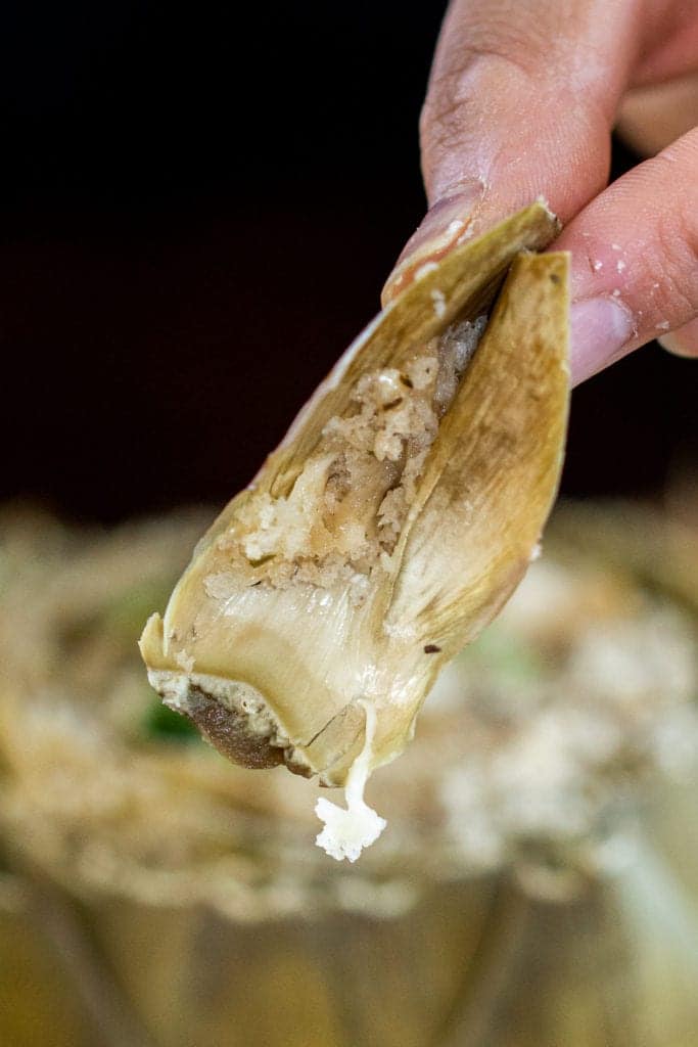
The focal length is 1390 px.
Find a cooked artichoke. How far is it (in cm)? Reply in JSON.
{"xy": [381, 517], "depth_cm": 13.1}
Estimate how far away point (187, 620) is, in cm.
12.8
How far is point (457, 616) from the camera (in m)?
0.128
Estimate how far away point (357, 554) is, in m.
0.133
